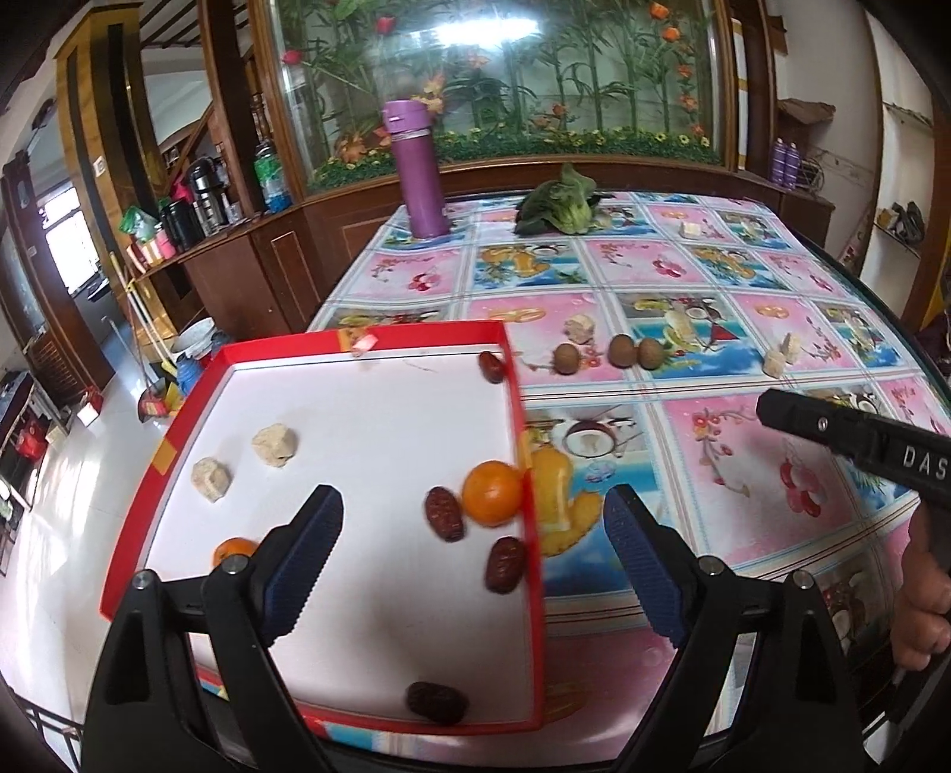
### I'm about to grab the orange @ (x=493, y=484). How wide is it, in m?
I'd say 0.030 m.

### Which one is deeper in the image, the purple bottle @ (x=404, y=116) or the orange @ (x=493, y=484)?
The purple bottle is the more distant one.

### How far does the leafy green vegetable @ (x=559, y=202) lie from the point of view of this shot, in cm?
Depth: 43.3 cm.

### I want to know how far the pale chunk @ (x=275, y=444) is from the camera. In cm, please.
About 20.9 cm from the camera.

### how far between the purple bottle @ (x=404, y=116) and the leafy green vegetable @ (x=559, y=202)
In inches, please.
Just about 9.8 in.

